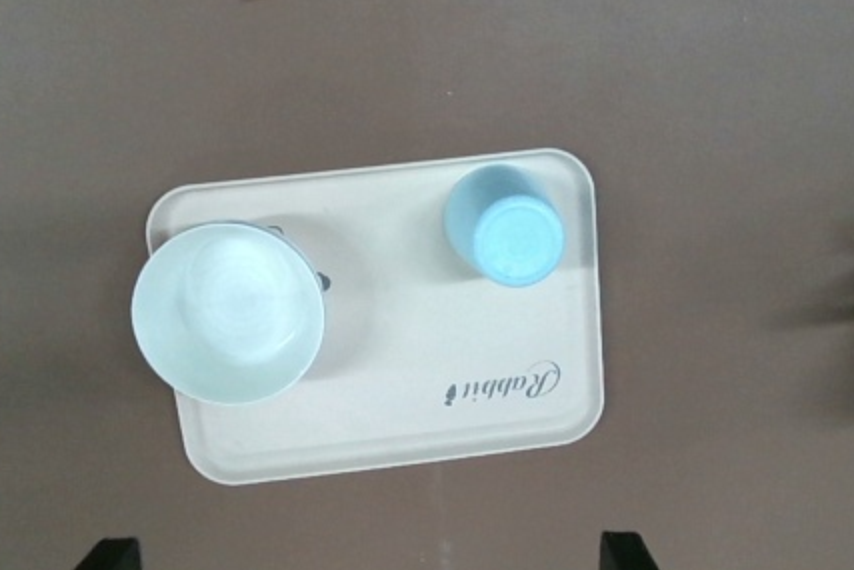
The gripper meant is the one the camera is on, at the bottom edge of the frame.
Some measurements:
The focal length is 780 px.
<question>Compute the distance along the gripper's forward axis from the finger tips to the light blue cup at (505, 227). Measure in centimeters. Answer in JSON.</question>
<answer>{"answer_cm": 30.2}</answer>
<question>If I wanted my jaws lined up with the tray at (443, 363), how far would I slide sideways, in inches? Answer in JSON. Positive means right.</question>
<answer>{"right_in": 0.9}</answer>
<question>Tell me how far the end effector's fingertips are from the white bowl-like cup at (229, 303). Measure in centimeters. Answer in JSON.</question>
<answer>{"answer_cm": 37.9}</answer>
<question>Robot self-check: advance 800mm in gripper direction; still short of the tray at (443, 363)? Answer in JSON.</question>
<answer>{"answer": false}</answer>
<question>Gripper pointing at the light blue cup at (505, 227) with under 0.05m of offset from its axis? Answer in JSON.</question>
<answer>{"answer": false}</answer>
